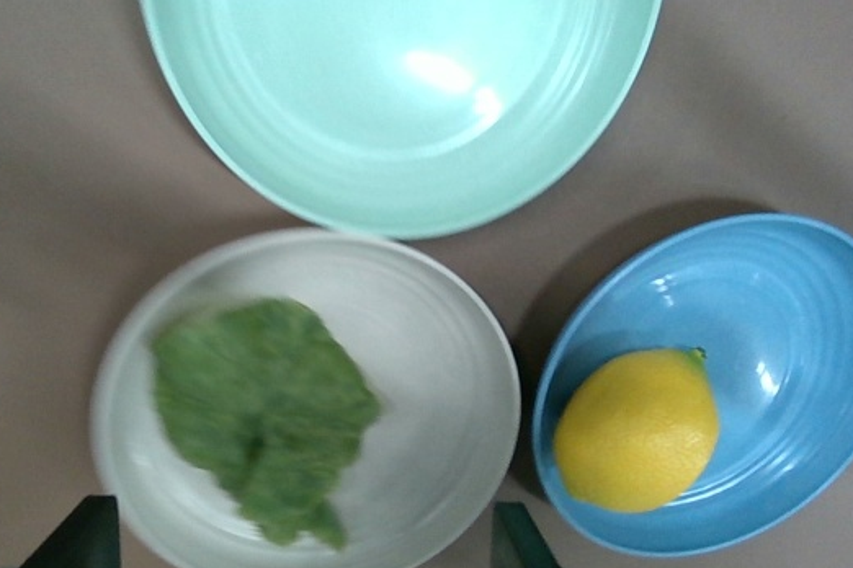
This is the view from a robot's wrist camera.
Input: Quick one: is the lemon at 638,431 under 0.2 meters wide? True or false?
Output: True.
